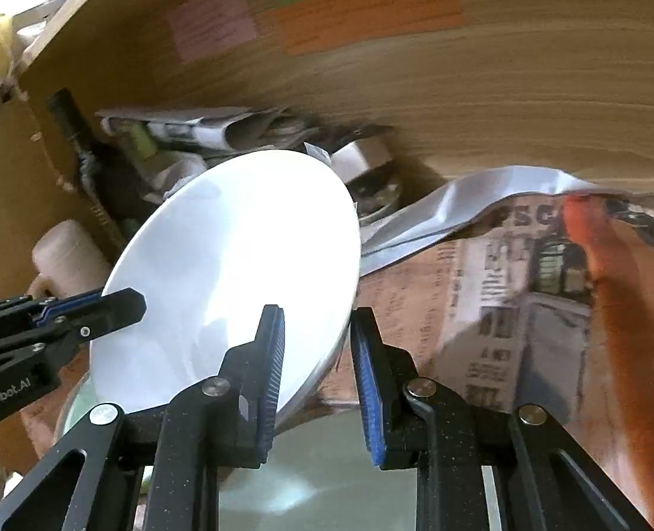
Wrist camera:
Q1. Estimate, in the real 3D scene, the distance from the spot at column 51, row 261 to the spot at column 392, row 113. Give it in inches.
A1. 17.2

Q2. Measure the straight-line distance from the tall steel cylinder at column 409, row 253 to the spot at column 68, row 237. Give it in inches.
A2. can't see any tall steel cylinder

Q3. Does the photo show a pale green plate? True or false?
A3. true

